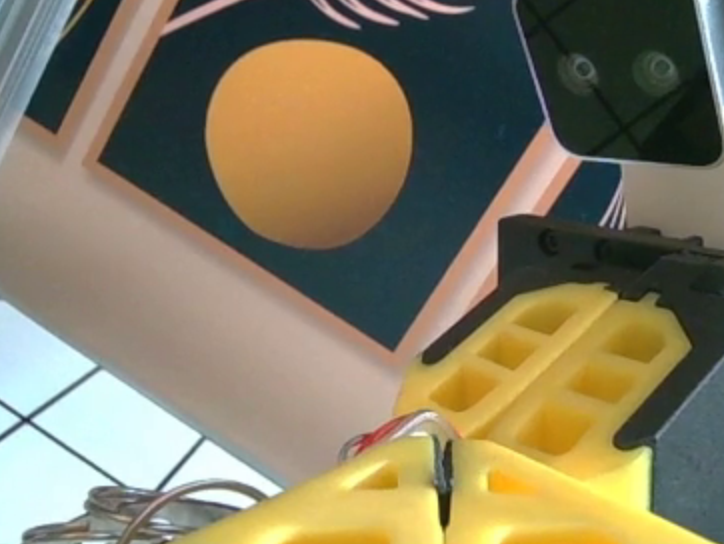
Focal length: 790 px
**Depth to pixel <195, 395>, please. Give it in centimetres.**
Measured from the camera, pixel <195, 395> is 72.0 centimeters away.

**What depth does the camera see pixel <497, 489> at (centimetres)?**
Seen from the camera, pixel <497, 489> lies at a depth of 8.2 centimeters.

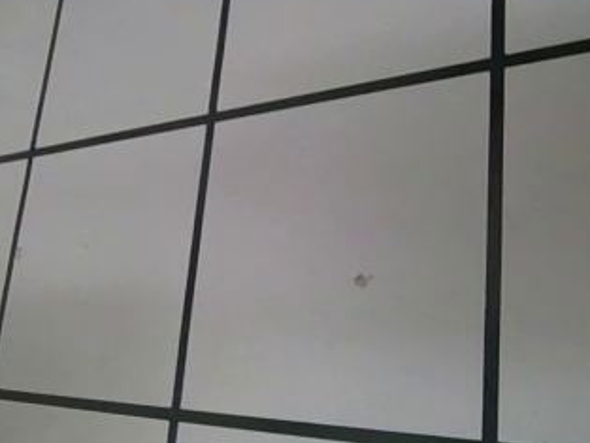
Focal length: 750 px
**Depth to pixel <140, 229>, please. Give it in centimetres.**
Measured from the camera, pixel <140, 229> is 26.3 centimeters away.

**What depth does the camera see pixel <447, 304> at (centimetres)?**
Seen from the camera, pixel <447, 304> lies at a depth of 19.3 centimeters.

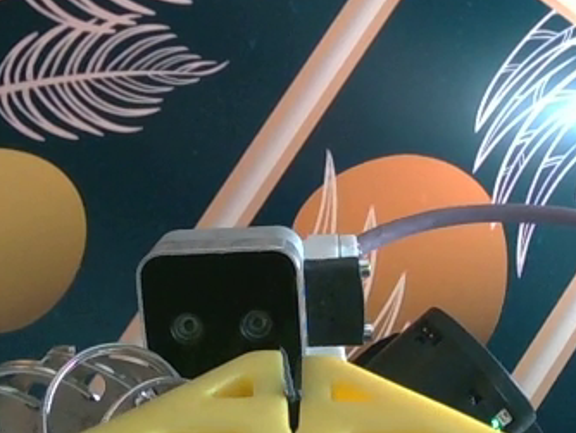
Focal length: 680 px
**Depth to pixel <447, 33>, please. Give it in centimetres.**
Measured from the camera, pixel <447, 33> is 66.2 centimeters away.

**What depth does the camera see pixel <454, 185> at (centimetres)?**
Seen from the camera, pixel <454, 185> lies at a depth of 68.4 centimeters.

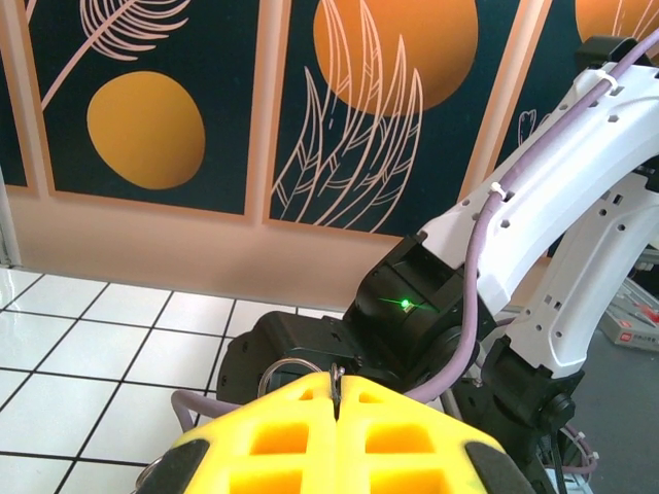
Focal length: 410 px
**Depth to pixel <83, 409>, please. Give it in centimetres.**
Measured from the camera, pixel <83, 409> is 43.9 centimeters away.

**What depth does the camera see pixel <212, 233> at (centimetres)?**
Seen from the camera, pixel <212, 233> lies at a depth of 70.0 centimeters.

